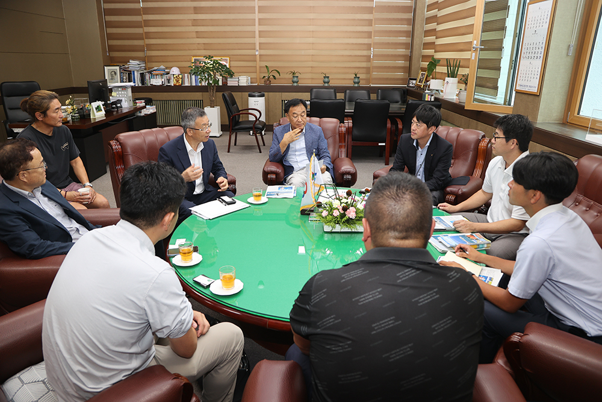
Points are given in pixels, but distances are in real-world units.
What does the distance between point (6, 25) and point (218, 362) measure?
286 inches

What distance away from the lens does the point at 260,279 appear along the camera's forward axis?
1732mm

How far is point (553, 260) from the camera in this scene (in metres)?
1.49

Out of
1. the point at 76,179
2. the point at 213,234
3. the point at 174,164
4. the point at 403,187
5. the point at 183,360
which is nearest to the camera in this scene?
the point at 403,187

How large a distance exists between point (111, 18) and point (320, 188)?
7892 mm

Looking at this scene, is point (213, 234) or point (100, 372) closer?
point (100, 372)

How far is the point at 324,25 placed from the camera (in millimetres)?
7941

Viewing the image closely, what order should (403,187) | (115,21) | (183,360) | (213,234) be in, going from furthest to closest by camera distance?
(115,21), (213,234), (183,360), (403,187)

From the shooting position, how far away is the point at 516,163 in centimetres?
174

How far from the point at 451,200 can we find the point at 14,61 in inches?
284

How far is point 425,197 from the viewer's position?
3.55 feet

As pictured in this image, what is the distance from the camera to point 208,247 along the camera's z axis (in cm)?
205

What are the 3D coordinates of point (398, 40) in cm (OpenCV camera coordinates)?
(206, -339, 798)

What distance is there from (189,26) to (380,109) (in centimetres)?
493

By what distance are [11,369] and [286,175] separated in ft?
8.74

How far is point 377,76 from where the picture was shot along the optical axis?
8.23 m

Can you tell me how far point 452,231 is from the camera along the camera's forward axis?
225 cm

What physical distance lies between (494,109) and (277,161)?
7.86 ft

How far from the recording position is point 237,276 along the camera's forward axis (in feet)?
5.76

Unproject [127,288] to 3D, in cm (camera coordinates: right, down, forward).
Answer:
(-52, 26, 112)

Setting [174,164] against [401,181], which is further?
[174,164]

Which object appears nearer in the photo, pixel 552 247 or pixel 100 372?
pixel 100 372

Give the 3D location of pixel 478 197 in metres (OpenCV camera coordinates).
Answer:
(1.28, -0.02, 2.72)
